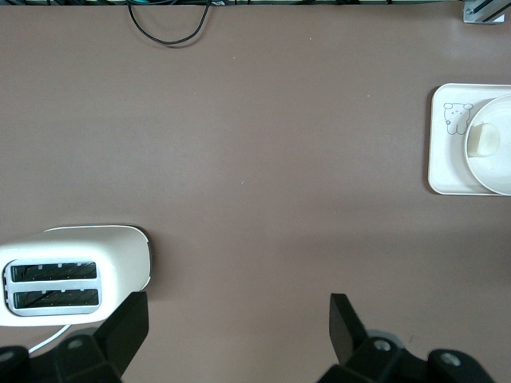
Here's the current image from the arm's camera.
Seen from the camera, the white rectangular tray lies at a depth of 0.617 meters.
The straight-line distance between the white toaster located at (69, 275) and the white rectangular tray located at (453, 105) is 0.771 meters.
